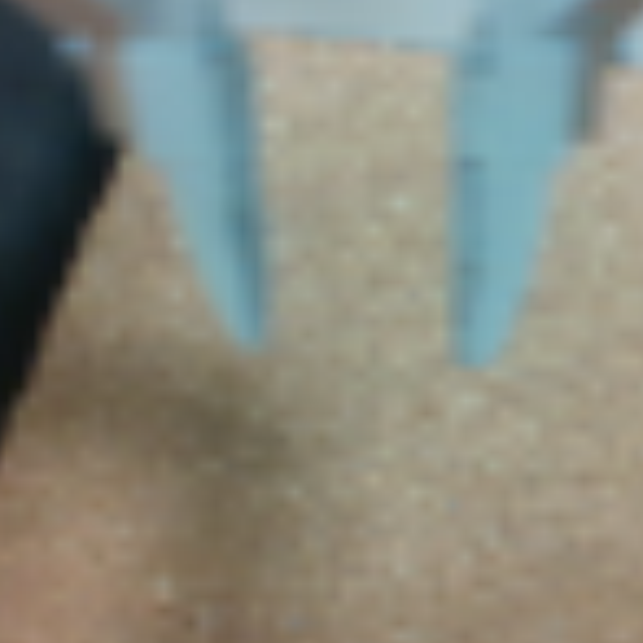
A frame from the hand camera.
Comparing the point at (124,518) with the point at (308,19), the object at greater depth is the point at (308,19).
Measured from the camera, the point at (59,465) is 39 centimetres away.
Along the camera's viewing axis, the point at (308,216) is 43 centimetres out.
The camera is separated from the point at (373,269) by 41 centimetres.
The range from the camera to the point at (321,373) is 39 centimetres.
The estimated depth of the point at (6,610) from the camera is 37 centimetres.
